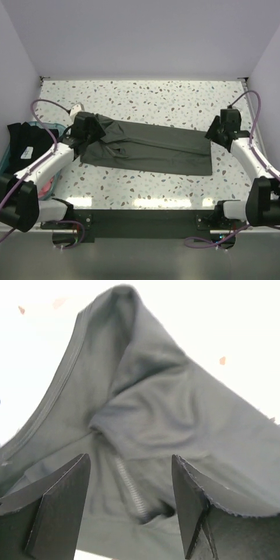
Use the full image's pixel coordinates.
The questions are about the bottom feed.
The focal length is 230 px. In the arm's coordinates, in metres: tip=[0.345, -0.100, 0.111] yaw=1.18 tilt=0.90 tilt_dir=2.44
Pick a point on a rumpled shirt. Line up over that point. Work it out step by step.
Rumpled shirt: pixel (174, 408)
Spot straight below the gripper: (99, 444)
Gap right in the image ≈ 0.090 m
Gap up in the image ≈ 0.040 m
Image right, in the arm's axes = (cos(yaw), sin(yaw)) = (cos(1.18), sin(1.18)) = (0.381, 0.925)
Image up, in the arm's axes = (-sin(yaw), cos(yaw)) = (-0.925, 0.381)
Move = gap right * image right + gap up * image up = 0.090 * (0.381, 0.925) + 0.040 * (-0.925, 0.381) = (-0.003, 0.098) m
Goal = tip + move = (0.345, -0.100) + (-0.003, 0.098) = (0.342, -0.002) m
Length of the move = sqrt((-0.003)^2 + 0.098^2) = 0.098 m
Already lined up (within 0.02 m)? 0.098 >= 0.02, so no
